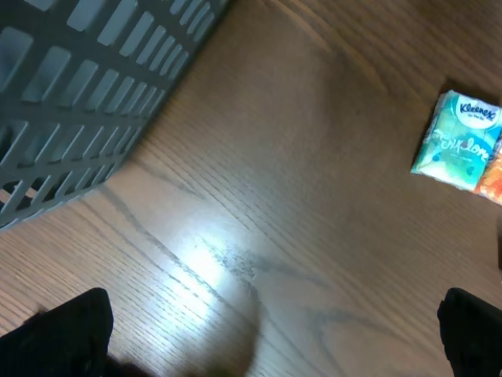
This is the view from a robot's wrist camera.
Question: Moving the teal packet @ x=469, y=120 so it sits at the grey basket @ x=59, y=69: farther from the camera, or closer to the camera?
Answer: closer

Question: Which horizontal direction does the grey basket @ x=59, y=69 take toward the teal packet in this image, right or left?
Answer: right

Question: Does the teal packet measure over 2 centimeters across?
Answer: yes

